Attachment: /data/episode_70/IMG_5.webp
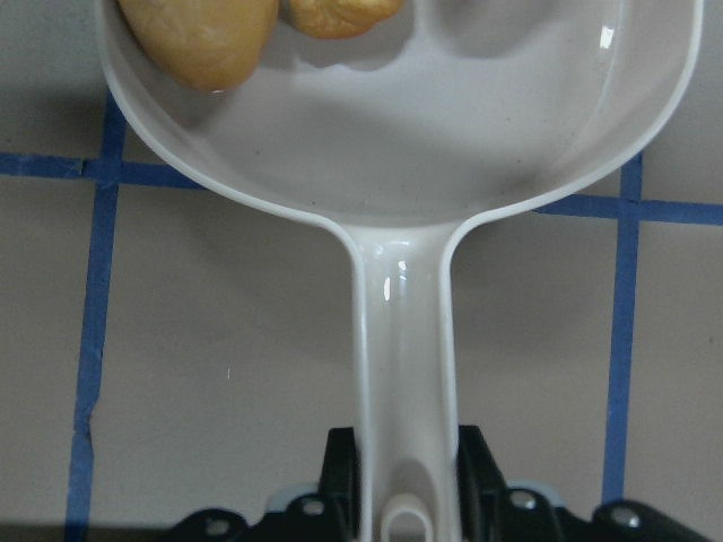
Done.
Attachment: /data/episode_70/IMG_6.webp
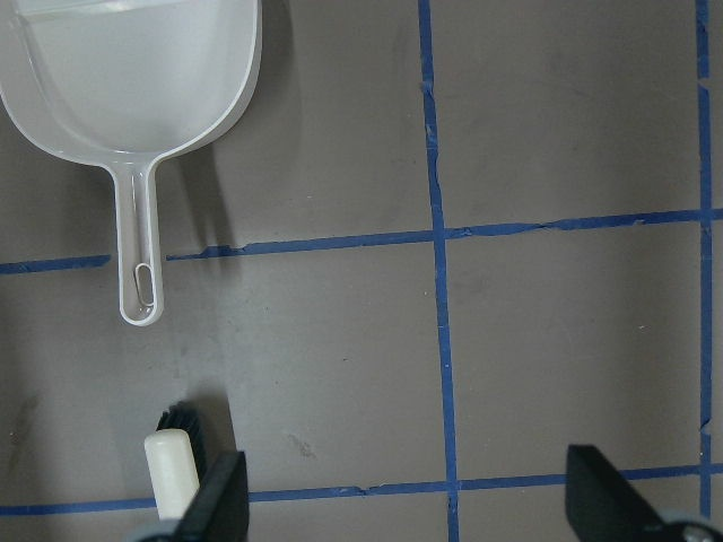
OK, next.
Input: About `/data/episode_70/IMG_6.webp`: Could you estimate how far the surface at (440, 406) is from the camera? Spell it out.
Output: forty-nine centimetres
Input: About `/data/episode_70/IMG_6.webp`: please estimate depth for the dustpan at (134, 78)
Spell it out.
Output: forty-six centimetres
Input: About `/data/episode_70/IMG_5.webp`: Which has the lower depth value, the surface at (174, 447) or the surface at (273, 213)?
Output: the surface at (273, 213)
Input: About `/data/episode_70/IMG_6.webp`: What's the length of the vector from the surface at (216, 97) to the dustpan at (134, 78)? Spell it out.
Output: seven centimetres
